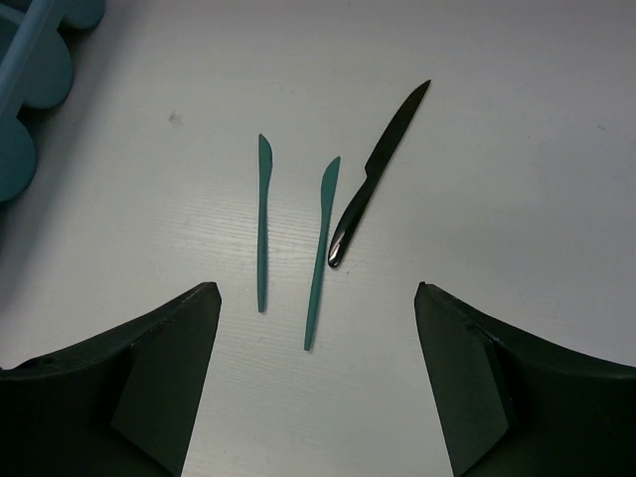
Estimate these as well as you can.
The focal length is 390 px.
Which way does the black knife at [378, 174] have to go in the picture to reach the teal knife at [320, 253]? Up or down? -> down
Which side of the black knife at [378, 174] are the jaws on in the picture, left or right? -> left
